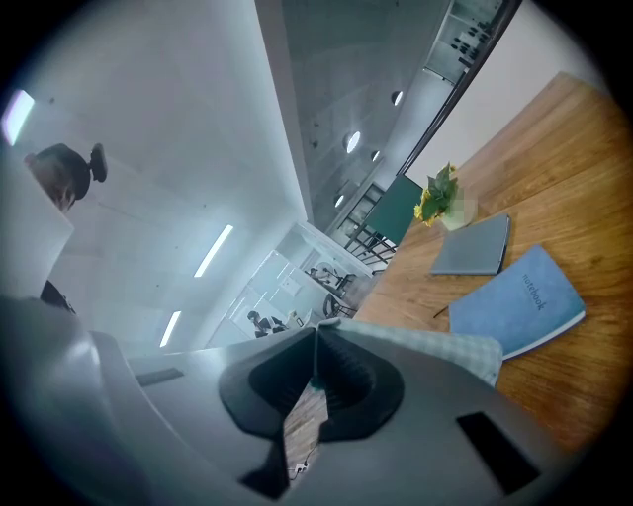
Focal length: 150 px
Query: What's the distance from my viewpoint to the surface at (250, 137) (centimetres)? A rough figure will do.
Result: 196 centimetres.
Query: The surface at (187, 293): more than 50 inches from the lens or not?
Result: yep
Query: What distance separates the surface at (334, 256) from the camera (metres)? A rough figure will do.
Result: Its depth is about 3.63 metres.
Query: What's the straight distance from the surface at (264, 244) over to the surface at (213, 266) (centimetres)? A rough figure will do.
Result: They're about 128 centimetres apart.
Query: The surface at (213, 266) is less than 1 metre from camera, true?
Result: nope
